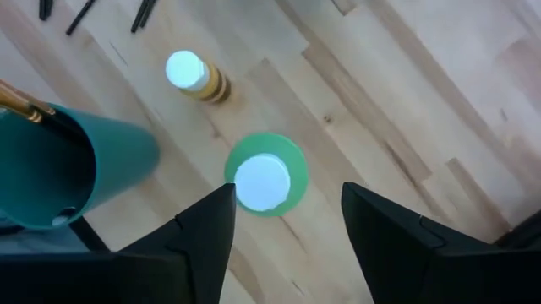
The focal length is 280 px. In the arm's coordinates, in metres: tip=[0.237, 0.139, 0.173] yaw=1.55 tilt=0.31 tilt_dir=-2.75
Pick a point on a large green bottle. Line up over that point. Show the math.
Large green bottle: at (264, 182)
Spot straight below the gripper: (298, 176)
Gap right in the image ~ -0.016 m
Gap up in the image ~ 0.001 m
Image right, in the arm's axes = (cos(yaw), sin(yaw)) = (cos(1.55), sin(1.55)) = (0.021, 1.000)
Image up, in the arm's axes = (-sin(yaw), cos(yaw)) = (-1.000, 0.021)
Move = gap right * image right + gap up * image up = -0.016 * (0.021, 1.000) + 0.001 * (-1.000, 0.021) = (-0.001, -0.016) m
Goal = tip + move = (0.237, 0.139) + (-0.001, -0.016) = (0.236, 0.123) m
Distance to move = sqrt((-0.001)**2 + (-0.016)**2) = 0.016 m
Lined up before the move (within 0.02 m)? 0.016 < 0.02, so yes
